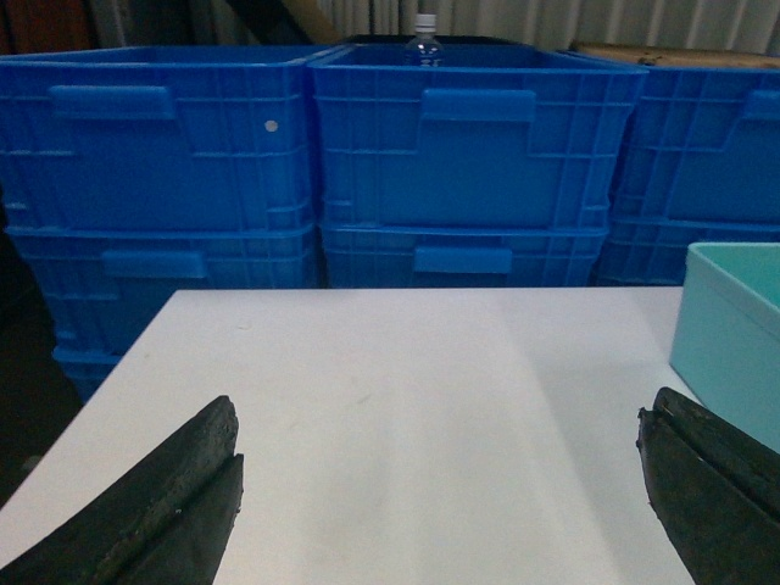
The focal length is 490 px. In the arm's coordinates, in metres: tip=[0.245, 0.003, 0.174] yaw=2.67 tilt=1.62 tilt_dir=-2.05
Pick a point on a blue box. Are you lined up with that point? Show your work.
Blue box: pixel (731, 329)
Going straight down, the gripper lands: below the image
Error right in the image ~ 0.211 m
Error up in the image ~ 0.200 m
Image right, in the arm's axes = (cos(yaw), sin(yaw)) = (cos(2.67), sin(2.67)) = (-0.891, 0.454)
Image up, in the arm's axes = (-sin(yaw), cos(yaw)) = (-0.454, -0.891)
Move = error right * image right + error up * image up = 0.211 * (-0.891, 0.454) + 0.200 * (-0.454, -0.891) = (-0.279, -0.082) m
Target = tip + move = (0.245, 0.003) + (-0.279, -0.082) = (-0.034, -0.079) m
Distance to move = sqrt((-0.279)**2 + (-0.082)**2) = 0.291 m
Lined up (within 0.02 m)? 0.291 >= 0.02, so no
